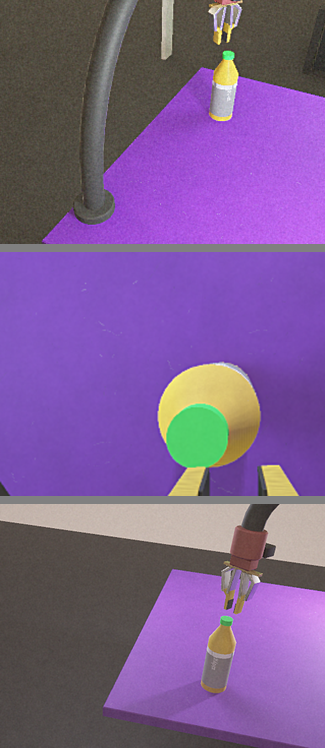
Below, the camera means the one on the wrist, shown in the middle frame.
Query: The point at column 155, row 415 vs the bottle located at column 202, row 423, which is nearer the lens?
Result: bottle located at column 202, row 423
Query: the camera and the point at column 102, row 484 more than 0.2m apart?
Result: yes
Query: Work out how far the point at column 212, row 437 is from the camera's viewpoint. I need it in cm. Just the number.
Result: 16.0
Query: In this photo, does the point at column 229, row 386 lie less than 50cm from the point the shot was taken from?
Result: yes
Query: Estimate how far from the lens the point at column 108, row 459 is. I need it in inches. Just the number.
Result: 15.4
